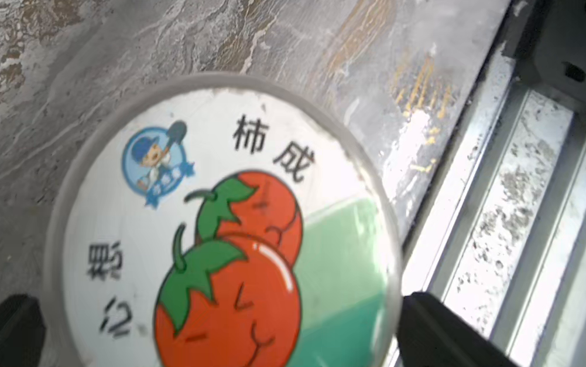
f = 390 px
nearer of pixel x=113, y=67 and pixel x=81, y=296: Pixel x=81, y=296.
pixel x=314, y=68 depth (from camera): 0.182 m.
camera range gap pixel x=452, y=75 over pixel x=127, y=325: 0.104 m.
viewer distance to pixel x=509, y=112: 0.195 m.
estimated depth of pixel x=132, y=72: 0.170 m.
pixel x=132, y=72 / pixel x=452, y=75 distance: 0.149 m.
